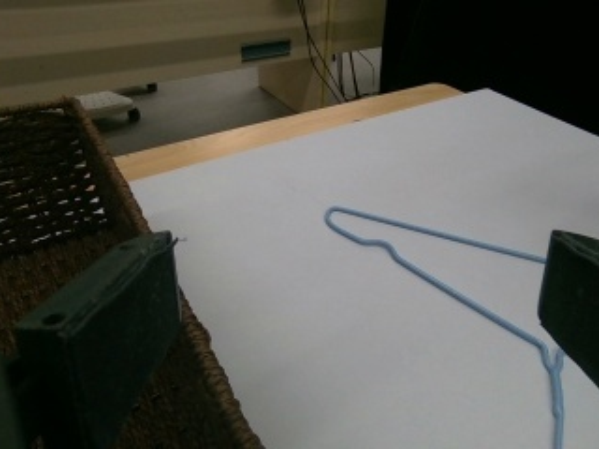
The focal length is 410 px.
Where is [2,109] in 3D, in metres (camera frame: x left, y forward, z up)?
(0.201, 0.283, 0.078)

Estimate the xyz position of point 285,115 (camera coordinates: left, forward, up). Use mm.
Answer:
(62, 1871, 503)

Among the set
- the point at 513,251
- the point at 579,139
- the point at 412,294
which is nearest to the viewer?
the point at 412,294

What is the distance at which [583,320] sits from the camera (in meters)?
0.08

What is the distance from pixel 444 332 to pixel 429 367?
0.03 meters

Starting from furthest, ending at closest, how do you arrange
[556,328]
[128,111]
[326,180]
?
[128,111] → [326,180] → [556,328]

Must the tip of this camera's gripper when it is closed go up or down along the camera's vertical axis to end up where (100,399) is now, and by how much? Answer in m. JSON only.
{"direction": "down", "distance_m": 0.020}

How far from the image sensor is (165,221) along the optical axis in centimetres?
38.0

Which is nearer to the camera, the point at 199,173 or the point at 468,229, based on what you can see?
the point at 468,229

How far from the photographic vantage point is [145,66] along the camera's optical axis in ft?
4.39

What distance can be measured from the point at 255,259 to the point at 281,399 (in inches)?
4.95

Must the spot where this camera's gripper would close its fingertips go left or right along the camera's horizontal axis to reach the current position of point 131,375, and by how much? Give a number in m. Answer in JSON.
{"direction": "left", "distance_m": 0.045}

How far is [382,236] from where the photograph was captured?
373mm

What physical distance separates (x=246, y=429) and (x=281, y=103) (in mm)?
1962

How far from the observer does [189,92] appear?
203.8 cm

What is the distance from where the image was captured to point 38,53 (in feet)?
3.82

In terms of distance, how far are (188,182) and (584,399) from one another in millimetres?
383

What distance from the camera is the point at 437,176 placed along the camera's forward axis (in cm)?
45.4

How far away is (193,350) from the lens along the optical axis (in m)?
0.14

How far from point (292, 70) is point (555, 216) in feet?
5.24

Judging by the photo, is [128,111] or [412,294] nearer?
[412,294]

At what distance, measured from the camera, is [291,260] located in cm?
34.5

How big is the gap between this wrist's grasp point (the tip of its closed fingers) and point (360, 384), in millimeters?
177

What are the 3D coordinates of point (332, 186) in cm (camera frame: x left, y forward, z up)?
(-3.5, 43.3, 4.1)

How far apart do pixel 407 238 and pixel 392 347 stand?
0.397 feet

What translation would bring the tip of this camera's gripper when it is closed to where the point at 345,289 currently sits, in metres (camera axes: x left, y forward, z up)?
(-0.022, 0.209, -0.044)

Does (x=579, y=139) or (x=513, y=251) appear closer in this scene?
(x=513, y=251)
